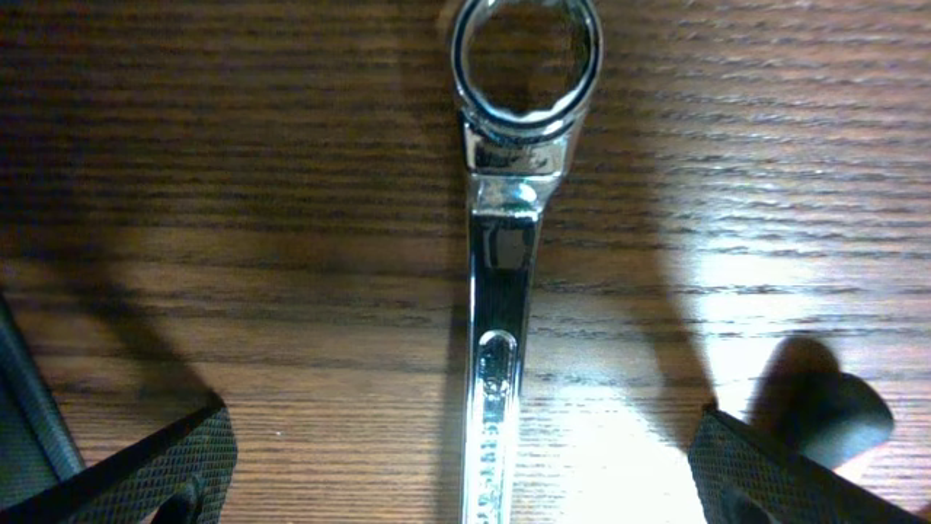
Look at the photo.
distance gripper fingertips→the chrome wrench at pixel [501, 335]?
Around 2.6 cm to the chrome wrench at pixel [501, 335].

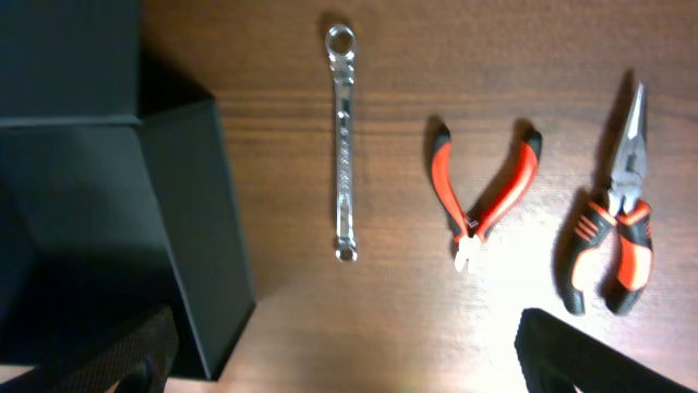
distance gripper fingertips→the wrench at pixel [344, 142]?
Around 16.3 cm to the wrench at pixel [344, 142].

